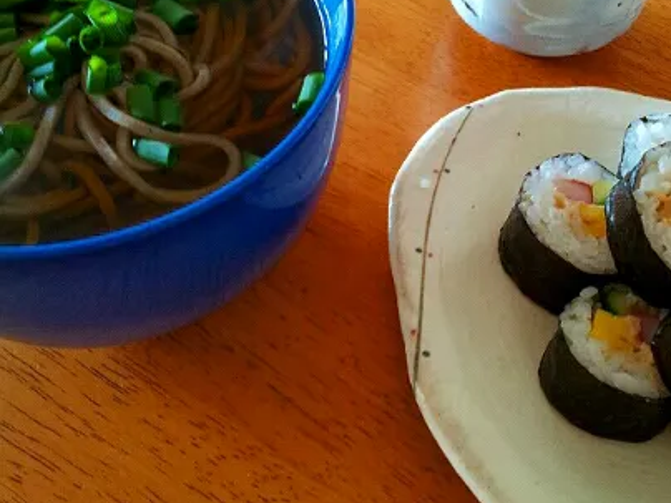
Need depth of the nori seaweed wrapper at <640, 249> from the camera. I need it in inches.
Approx. 14.8 inches
